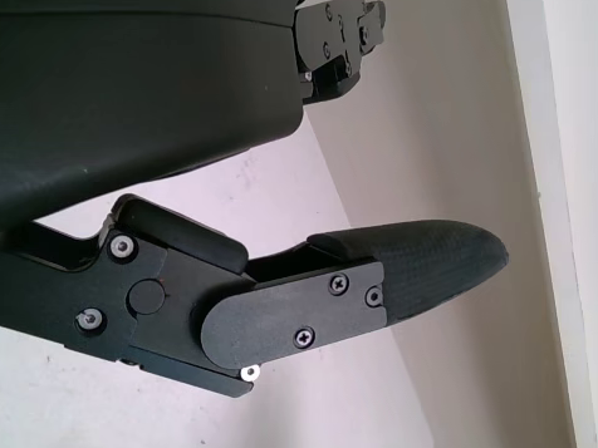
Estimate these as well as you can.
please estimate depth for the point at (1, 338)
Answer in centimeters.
20.3
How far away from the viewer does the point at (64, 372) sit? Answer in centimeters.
23.0
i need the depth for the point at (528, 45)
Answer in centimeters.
47.4
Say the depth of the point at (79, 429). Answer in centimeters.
23.0
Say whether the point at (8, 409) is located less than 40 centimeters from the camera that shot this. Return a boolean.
true
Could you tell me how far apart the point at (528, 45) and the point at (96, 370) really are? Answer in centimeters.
45.8
